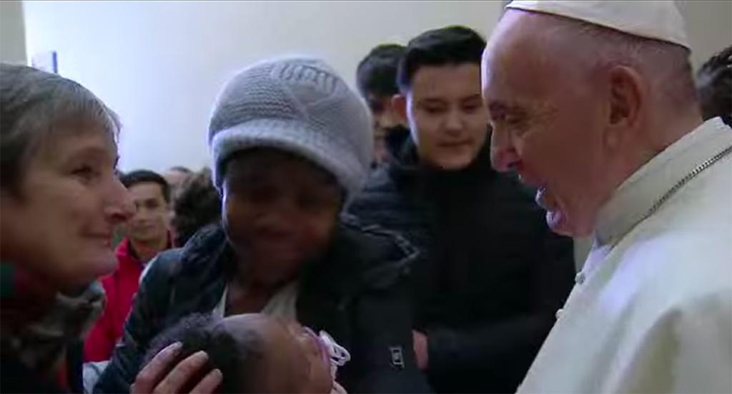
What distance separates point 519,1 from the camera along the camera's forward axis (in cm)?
126

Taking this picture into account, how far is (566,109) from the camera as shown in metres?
1.18

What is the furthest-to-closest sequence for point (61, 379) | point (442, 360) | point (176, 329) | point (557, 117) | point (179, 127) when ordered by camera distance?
point (179, 127) → point (442, 360) → point (557, 117) → point (176, 329) → point (61, 379)

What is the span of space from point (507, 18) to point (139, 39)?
67.9 inches

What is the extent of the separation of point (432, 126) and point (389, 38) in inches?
71.1

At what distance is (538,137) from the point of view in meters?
1.20

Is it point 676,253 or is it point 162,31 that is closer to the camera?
point 676,253

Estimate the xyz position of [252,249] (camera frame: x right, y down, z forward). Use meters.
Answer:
(-0.12, 0.05, 1.10)

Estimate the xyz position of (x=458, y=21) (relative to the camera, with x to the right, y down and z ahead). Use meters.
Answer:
(0.28, -0.53, 3.26)

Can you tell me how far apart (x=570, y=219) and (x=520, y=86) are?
0.56ft

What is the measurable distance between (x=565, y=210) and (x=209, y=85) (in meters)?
1.65

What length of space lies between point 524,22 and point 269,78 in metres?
0.30

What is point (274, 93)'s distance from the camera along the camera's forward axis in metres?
1.10

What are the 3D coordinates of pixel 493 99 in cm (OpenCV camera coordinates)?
(15, -11, 123)

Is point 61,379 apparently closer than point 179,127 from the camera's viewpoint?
Yes

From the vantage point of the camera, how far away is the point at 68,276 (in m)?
0.75

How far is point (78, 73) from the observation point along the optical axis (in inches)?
46.6

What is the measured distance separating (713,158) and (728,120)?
35 cm

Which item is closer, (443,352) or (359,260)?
(359,260)

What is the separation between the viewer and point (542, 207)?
1.33 metres

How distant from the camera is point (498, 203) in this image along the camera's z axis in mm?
1670

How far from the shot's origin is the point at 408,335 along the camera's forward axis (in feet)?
3.97

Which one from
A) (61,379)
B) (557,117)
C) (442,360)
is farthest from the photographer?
(442,360)
